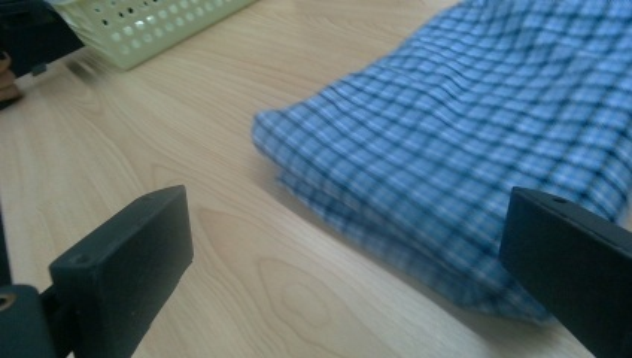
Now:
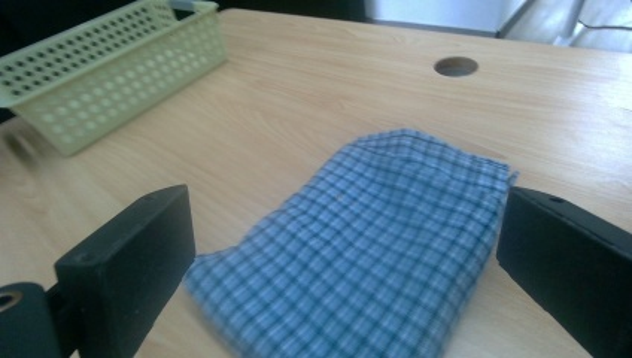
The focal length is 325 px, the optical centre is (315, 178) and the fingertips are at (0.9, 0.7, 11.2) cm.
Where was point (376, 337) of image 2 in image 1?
[515, 182]
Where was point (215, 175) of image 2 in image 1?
[279, 69]
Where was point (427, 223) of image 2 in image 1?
[579, 53]
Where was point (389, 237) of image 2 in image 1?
[520, 79]
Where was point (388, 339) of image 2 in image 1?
[535, 182]
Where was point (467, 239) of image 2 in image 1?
out of view
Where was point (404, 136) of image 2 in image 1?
out of view
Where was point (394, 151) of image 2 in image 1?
out of view
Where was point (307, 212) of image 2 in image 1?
[400, 66]
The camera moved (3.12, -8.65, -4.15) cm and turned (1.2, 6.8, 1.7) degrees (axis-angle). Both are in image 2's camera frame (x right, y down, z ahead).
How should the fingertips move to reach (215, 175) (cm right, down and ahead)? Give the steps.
Match in image 1: (279, 69)
Lens distortion: small
Corrected for the turn = (279, 69) rotated by (-1.2, -6.8, -1.7) degrees = (236, 76)
Disparity in y = 76 - 175 = -99 px
Pixels from centre = 76 - 178 = -102 px
Depth = (focal length · move down - pixels from centre · move ahead) / disparity = (325 · (-8.65) - (-102) · (-4.15)) / (-99) = (-2811.25 - 423.3) / (-99) = -3234.55 / (-99) = 32.7 cm
Right of the camera = (x - centre x) · depth / focal length = (215 - 315) · 32.7 / 325 = -10.1 cm
Down from the camera = (y - centre y) · depth / focal length = (175 - 178) · 32.7 / 325 = -0.3 cm
Offset = (right, down, depth) - fingertips = (-10.1, -0.3, 32.7) - (0.9, 0.7, 11.2) = (-11.0, -1.0, 21.5) cm
Between the fingers? no
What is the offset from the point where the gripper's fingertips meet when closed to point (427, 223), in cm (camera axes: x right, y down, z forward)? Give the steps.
Match in image 1: (579, 53)
Lens distortion: small
Corrected for the turn = (579, 53) rotated by (-1.2, -6.8, -1.7) degrees = (515, 64)
Disparity in y = 64 - 223 = -159 px
Pixels from centre = 64 - 178 = -114 px
Depth = (focal length · move down - pixels from centre · move ahead) / disparity = (325 · (-8.65) - (-114) · (-4.15)) / (-159) = (-2811.25 - 473.1) / (-159) = -3284.35 / (-159) = 20.7 cm
Right of the camera = (x - centre x) · depth / focal length = (427 - 315) · 20.7 / 325 = 7.1 cm
Down from the camera = (y - centre y) · depth / focal length = (223 - 178) · 20.7 / 325 = 2.9 cm
Offset = (right, down, depth) - fingertips = (7.1, 2.9, 20.7) - (0.9, 0.7, 11.2) = (6.2, 2.2, 9.5) cm
Between the fingers? no
